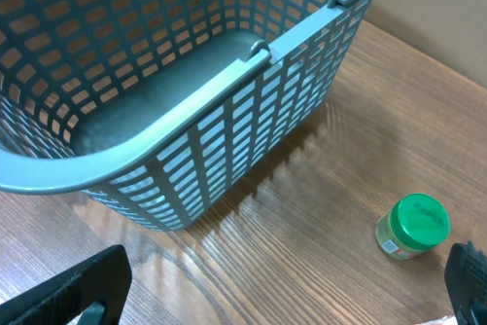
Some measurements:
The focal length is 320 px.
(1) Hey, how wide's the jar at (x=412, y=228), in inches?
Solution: I'd say 2.5in.
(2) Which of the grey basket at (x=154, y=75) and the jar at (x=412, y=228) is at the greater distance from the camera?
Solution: That's the grey basket.
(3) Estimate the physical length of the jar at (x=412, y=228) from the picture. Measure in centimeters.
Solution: My estimate is 9.8cm.
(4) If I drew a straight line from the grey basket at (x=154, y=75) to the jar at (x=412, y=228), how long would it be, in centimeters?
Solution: 45.8cm
